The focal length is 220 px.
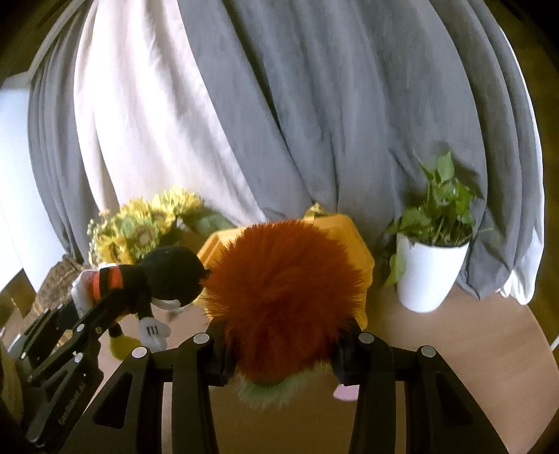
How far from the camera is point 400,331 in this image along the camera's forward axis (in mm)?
317

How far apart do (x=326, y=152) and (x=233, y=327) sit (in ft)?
1.301

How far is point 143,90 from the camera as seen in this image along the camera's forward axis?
339mm

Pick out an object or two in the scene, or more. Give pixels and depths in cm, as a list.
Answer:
- red pompom (283, 293): 7.6 cm

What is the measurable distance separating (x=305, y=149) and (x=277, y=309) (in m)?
0.375

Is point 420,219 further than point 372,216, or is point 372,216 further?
point 372,216

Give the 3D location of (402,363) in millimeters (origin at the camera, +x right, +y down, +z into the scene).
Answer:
(45, 46, 62)

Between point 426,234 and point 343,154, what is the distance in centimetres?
20.5

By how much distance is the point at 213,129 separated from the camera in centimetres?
44.7

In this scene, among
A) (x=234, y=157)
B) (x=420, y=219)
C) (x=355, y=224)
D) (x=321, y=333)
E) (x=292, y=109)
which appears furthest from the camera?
(x=234, y=157)

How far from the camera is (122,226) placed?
12.29 inches

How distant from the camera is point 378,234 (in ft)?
1.435

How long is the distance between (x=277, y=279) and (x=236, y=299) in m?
0.018

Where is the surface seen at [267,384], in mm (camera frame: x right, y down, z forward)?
(-7, 63, 78)

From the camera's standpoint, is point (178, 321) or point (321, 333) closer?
point (321, 333)

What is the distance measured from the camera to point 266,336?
7.5 cm

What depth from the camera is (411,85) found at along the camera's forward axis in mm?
263

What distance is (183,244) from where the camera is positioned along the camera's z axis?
44.8 centimetres
